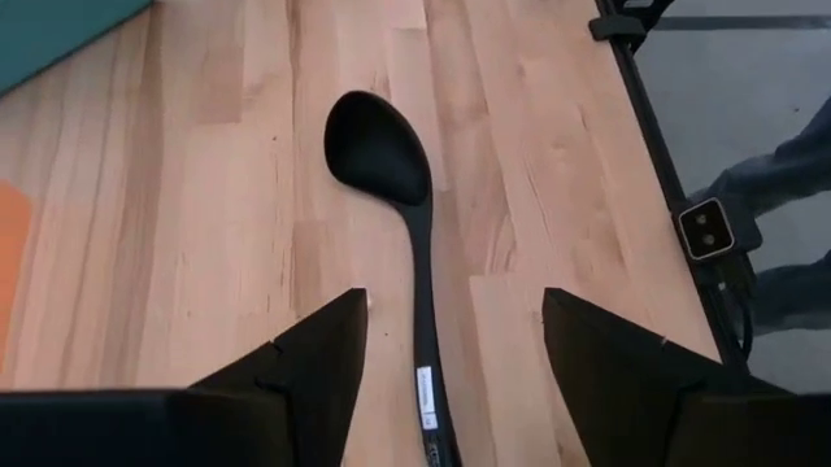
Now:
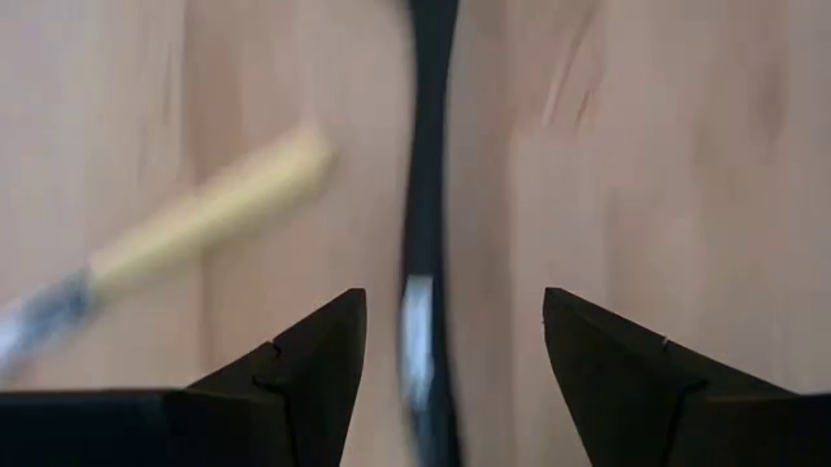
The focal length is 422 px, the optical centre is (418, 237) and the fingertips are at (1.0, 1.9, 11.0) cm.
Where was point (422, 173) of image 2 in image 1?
[422, 286]
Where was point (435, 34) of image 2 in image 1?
[421, 221]
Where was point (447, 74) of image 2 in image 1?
[430, 240]
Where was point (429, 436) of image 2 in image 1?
[440, 463]
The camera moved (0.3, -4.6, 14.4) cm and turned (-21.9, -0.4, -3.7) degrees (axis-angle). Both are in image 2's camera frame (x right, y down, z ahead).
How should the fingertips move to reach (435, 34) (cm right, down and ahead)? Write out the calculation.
In image 1: (421, 221)
Lens distortion: small, but the parallax is too slight for a reliable depth
Depth by eye: about 17.7 cm
Right of the camera = (x - centre x) * depth / focal length = (435 - 418) * 17.7 / 422 = 0.7 cm
Down from the camera = (y - centre y) * depth / focal length = (34 - 237) * 17.7 / 422 = -8.5 cm
From the fingertips = (right, down, depth) - fingertips = (0.7, -8.5, 17.7) - (1.0, 1.9, 11.0) = (-0.3, -10.4, 6.7) cm
Would the fingertips close on that exact spot? no
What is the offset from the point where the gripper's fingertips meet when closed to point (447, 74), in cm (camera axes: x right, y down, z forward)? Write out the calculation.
In image 1: (430, 240)
Lens distortion: small
With the camera's turn undone = (430, 240) rotated by (21.9, 0.4, 3.7) degrees = (439, 72)
Disparity in x = 439 - 447 = -8 px, too small to triangulate
Depth by eye: about 18.0 cm
Right of the camera = (x - centre x) * depth / focal length = (447 - 418) * 18.0 / 422 = 1.2 cm
Down from the camera = (y - centre y) * depth / focal length = (74 - 237) * 18.0 / 422 = -7.0 cm
From the fingertips = (right, down, depth) - fingertips = (1.2, -7.0, 18.0) - (1.0, 1.9, 11.0) = (0.2, -8.9, 7.0) cm
Would the fingertips close on that exact spot? no
